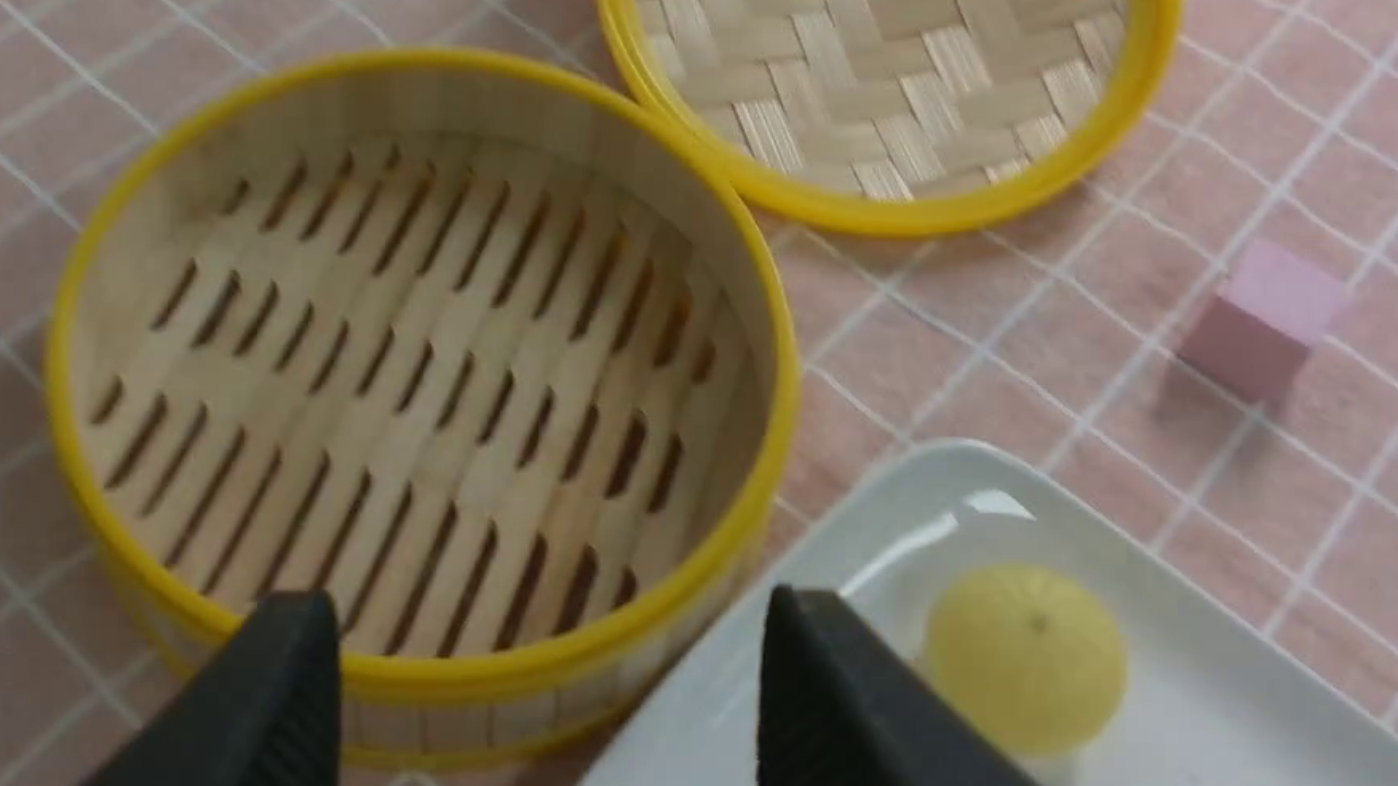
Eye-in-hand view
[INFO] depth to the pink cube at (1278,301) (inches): 19.2
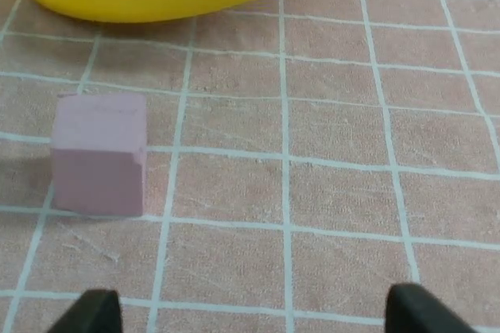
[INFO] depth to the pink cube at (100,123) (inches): 10.8
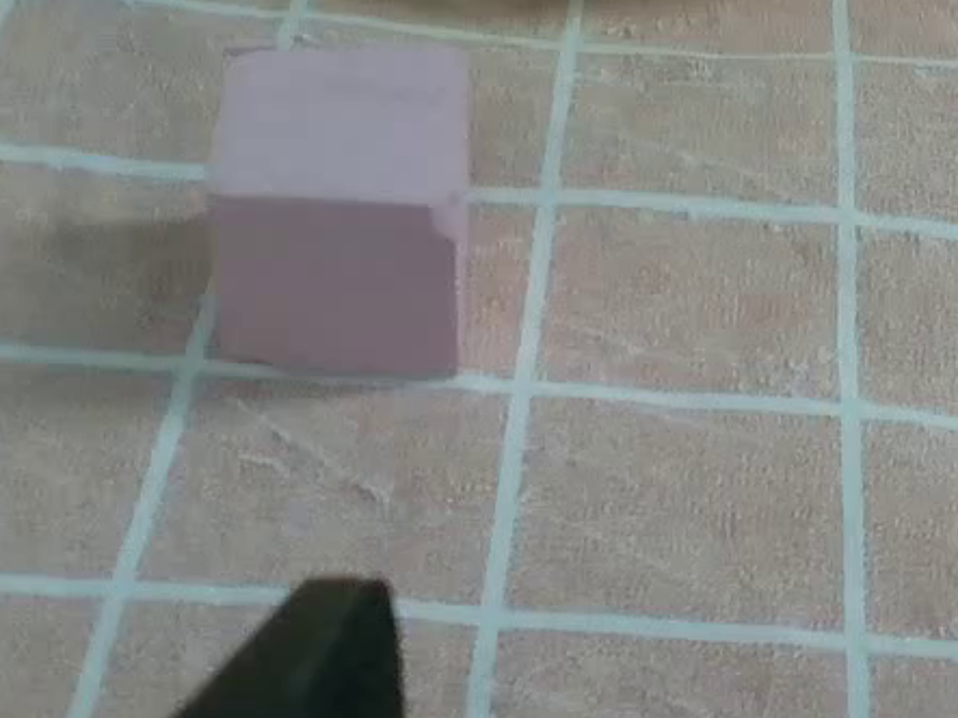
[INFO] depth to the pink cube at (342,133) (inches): 10.8
